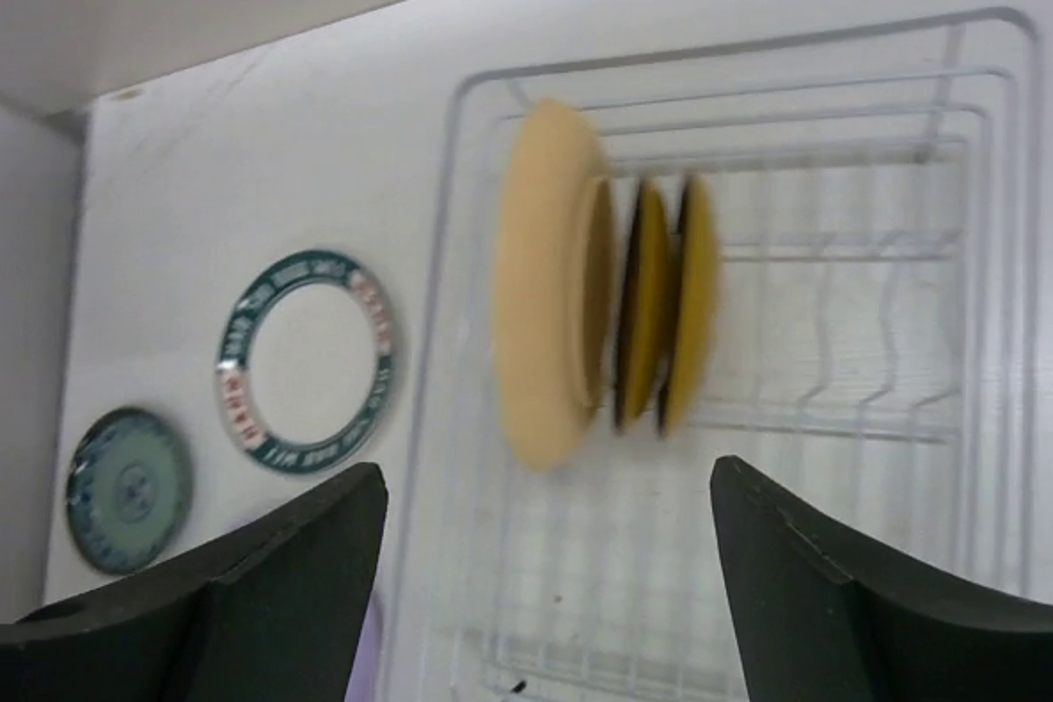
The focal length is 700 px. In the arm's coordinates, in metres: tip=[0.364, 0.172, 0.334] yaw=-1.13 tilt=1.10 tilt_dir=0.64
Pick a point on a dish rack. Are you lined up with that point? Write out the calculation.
Dish rack: at (562, 665)
Where the gripper would land if lowered vertically: (750, 501)
Gap right in the image ≈ -0.129 m
Gap up in the image ≈ -0.105 m
Image right, in the arm's axes = (cos(yaw), sin(yaw)) = (cos(-1.13), sin(-1.13)) = (0.427, -0.904)
Image up, in the arm's axes = (-sin(yaw), cos(yaw)) = (0.904, 0.427)
Move = gap right × image right + gap up × image up = -0.129 × (0.427, -0.904) + (-0.105) × (0.904, 0.427) = (-0.150, 0.072) m
Target = tip + move = (0.364, 0.172) + (-0.150, 0.072) = (0.214, 0.244) m
Length of the move = √((-0.150)² + 0.072²) = 0.166 m
Lined up (within 0.02 m)? 0.166 ≥ 0.02, so no
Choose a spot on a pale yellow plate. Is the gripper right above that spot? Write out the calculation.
Pale yellow plate: at (554, 269)
Where the gripper would land if lowered vertically: (750, 501)
Gap right in the image ≈ -0.052 m
Gap up in the image ≈ 0.096 m
Image right, in the arm's axes = (cos(yaw), sin(yaw)) = (cos(-1.13), sin(-1.13)) = (0.427, -0.904)
Image up, in the arm's axes = (-sin(yaw), cos(yaw)) = (0.904, 0.427)
Move = gap right × image right + gap up × image up = -0.052 × (0.427, -0.904) + 0.096 × (0.904, 0.427) = (0.065, 0.088) m
Target = tip + move = (0.364, 0.172) + (0.065, 0.088) = (0.429, 0.260) m
Length of the move = √(0.065² + 0.088²) = 0.109 m
Lined up (within 0.02 m)? 0.109 ≥ 0.02, so no
